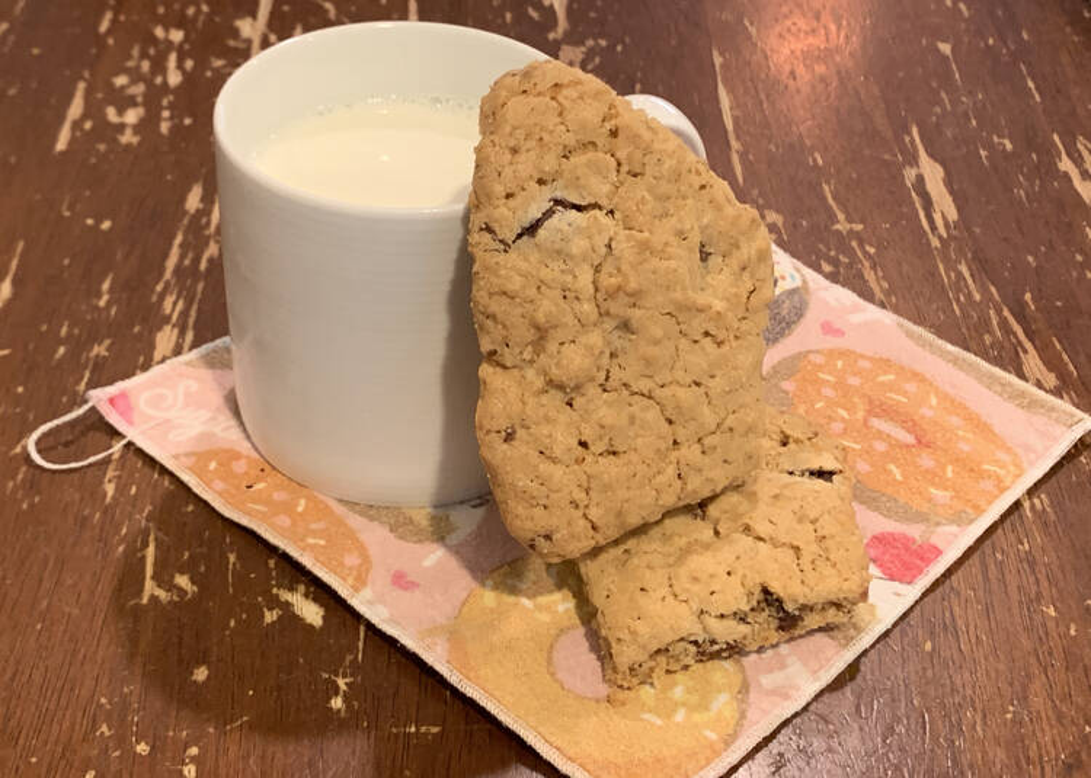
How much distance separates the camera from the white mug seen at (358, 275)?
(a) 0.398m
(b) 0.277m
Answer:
a
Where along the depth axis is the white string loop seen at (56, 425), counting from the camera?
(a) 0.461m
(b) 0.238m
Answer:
a
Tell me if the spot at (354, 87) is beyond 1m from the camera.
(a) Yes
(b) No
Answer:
b
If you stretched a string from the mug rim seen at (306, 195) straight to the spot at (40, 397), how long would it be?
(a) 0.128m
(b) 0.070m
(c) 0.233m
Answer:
a
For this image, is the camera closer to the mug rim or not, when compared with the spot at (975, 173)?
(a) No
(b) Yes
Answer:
b
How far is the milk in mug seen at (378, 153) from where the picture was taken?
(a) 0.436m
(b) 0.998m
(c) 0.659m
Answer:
a
